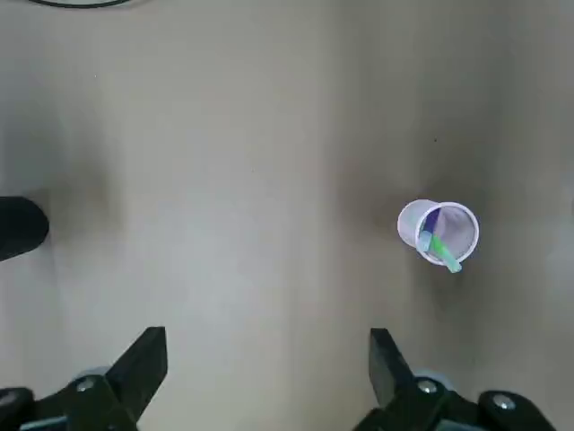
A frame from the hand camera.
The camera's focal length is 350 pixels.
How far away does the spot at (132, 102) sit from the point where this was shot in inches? 21.7 inches
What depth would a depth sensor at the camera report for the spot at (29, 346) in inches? 24.1 inches
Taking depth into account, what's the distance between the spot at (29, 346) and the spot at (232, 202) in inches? 17.6 inches
